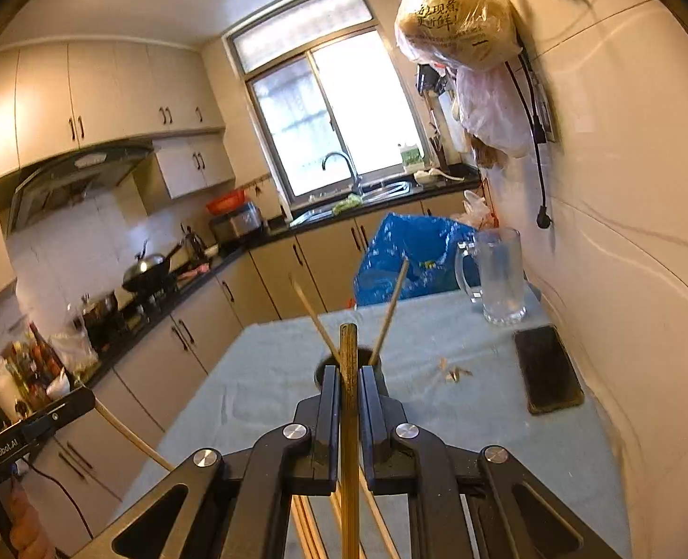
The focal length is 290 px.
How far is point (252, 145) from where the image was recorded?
2.018 meters

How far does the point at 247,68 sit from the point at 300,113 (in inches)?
26.47

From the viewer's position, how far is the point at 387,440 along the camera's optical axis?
0.073 m

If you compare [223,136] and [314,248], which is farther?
[223,136]

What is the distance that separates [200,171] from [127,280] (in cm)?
96.8

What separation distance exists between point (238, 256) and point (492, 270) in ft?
5.079

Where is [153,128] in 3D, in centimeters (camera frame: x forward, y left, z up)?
(128.8, 113.3, 93.1)

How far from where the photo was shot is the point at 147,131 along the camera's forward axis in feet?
4.068

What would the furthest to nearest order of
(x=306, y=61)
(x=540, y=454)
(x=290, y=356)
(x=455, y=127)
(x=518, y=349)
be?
(x=306, y=61) → (x=455, y=127) → (x=290, y=356) → (x=518, y=349) → (x=540, y=454)

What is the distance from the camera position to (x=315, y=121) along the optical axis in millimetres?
1983

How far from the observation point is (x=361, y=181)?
80.35 inches

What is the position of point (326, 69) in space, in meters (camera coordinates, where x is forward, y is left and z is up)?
(1.747, 0.130, 1.581)

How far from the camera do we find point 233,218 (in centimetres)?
168.1

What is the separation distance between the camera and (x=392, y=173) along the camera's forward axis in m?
1.970

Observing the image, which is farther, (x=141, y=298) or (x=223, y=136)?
(x=223, y=136)

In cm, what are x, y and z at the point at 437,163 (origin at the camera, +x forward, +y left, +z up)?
(175.9, -62.1, 78.4)

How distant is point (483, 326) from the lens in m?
0.459

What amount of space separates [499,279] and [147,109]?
1947 millimetres

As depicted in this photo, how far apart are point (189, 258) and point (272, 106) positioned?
1.359 m

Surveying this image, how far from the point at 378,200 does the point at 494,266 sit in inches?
46.55

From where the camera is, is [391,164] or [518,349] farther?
[391,164]

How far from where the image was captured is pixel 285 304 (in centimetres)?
191.5

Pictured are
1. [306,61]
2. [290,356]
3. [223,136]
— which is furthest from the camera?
[223,136]
